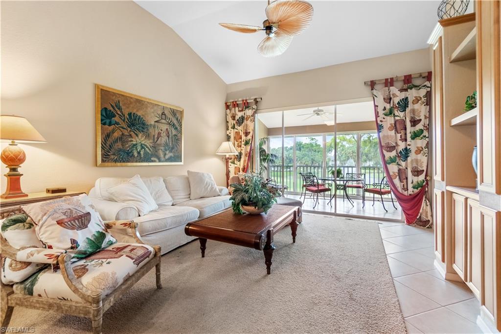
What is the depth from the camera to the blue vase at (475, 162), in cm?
165.6
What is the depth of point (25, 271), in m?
1.339
